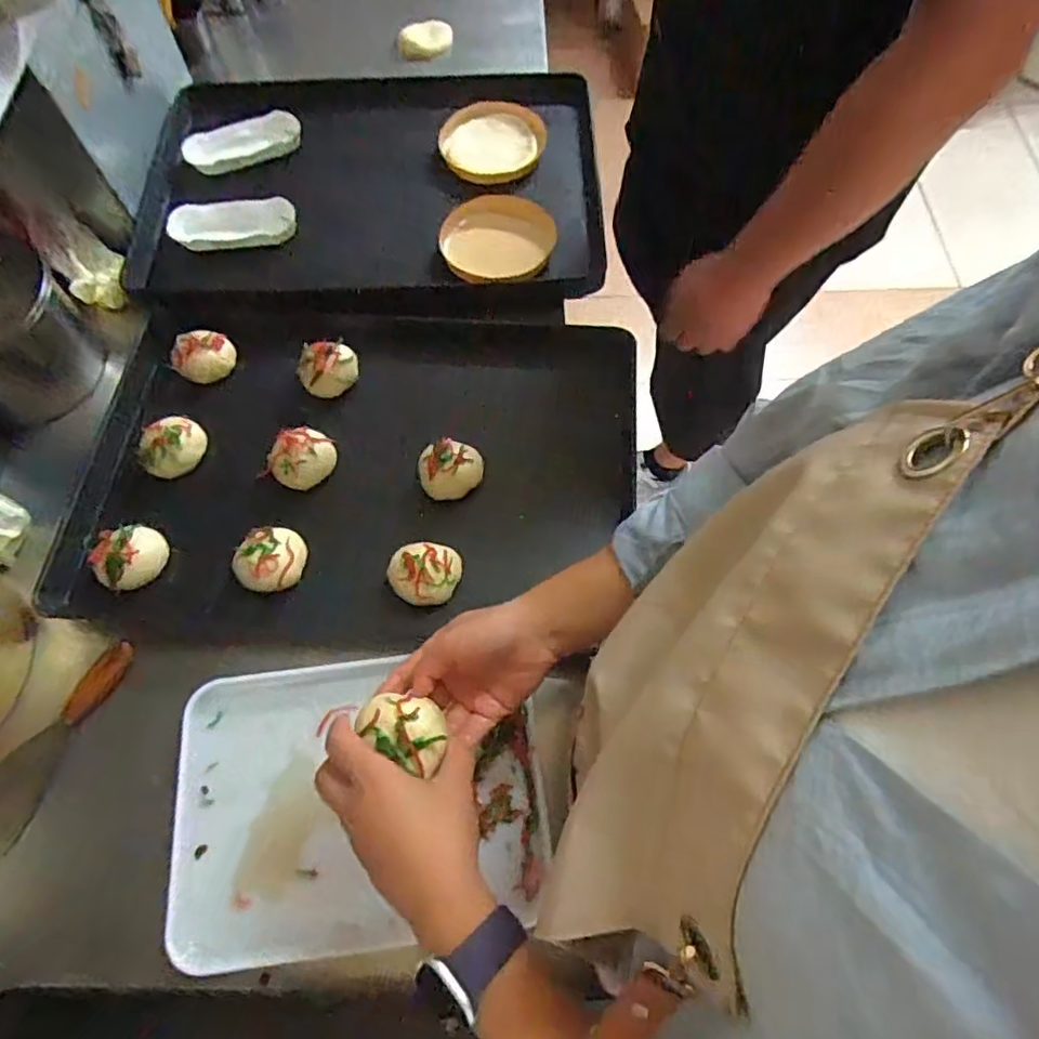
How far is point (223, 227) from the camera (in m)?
0.842
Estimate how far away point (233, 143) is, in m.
0.914
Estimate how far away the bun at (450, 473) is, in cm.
70.7
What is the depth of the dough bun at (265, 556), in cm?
66.4
